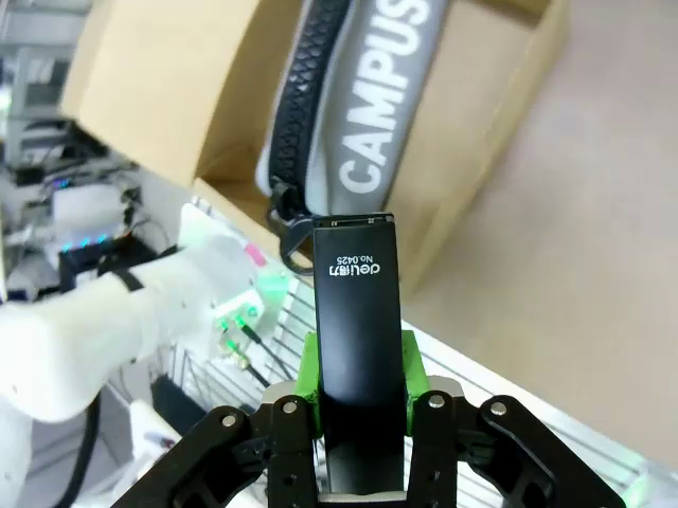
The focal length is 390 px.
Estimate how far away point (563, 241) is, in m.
0.246
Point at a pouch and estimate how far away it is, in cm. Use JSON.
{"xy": [380, 107], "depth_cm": 25.7}
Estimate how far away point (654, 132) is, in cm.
19.3
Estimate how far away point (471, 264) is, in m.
0.284
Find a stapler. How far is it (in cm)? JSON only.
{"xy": [358, 349], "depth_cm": 11.6}
